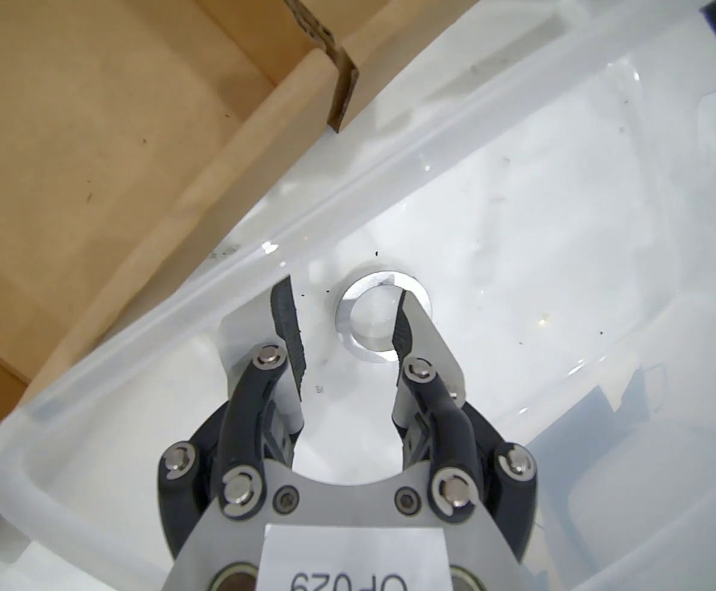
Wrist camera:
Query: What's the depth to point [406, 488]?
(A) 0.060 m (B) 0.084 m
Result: (A) 0.060 m
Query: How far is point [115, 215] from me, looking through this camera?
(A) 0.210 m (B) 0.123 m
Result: (B) 0.123 m
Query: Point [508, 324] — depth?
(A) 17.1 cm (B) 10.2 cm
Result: (A) 17.1 cm
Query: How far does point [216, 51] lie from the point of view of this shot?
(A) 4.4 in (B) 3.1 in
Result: (A) 4.4 in
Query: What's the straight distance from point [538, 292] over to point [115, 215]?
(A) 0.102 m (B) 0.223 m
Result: (B) 0.223 m
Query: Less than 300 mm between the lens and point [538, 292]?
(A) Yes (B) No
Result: (A) Yes
